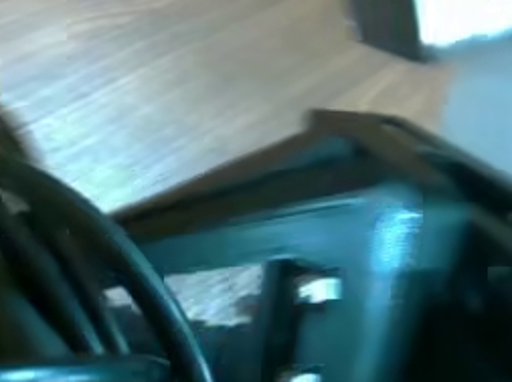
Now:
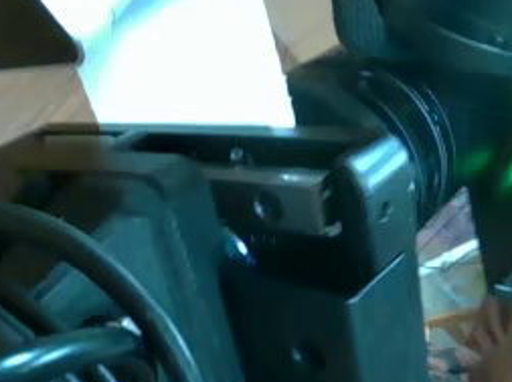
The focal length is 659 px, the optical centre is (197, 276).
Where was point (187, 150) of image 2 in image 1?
moved
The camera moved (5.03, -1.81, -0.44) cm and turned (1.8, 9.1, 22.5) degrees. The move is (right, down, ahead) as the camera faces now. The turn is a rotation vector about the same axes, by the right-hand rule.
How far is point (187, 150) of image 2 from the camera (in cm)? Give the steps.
Match in image 1: it moved, so can't triangulate
Depth by eye ≈ 12.4 cm
